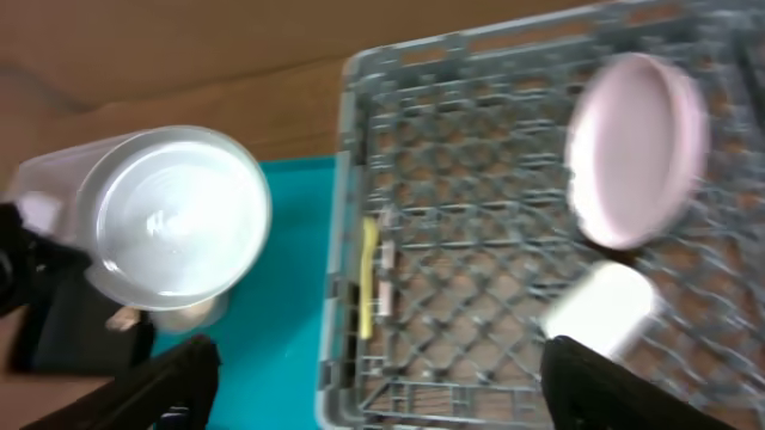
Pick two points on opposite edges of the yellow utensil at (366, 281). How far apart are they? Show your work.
True span: about 15.3 cm
Opposite edges: (363, 338), (371, 219)
Apparent span = sqrt((371 - 363)^2 + (338 - 219)^2) = 119 px
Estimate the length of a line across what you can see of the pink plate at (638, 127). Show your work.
True span: about 17.8 cm
Opposite edges: (590, 238), (676, 67)
Apparent span = sqrt((676 - 590)^2 + (238 - 67)^2) = 191 px
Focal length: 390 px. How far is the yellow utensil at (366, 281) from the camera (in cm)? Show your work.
Distance = focal length * true span / apparent span = 390 * 15.3 / 119 = 50.1 cm
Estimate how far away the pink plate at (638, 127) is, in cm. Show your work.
Distance = focal length * true span / apparent span = 390 * 17.8 / 191 = 36.3 cm
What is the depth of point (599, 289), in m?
0.353
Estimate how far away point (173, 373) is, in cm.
7.6
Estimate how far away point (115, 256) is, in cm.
37.8
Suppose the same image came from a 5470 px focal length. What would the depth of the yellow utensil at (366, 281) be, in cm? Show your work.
Distance = focal length * true span / apparent span = 5470 * 15.3 / 119 = 703.3 cm
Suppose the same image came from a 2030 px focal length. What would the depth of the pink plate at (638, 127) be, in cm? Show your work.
Distance = focal length * true span / apparent span = 2030 * 17.8 / 191 = 189.2 cm
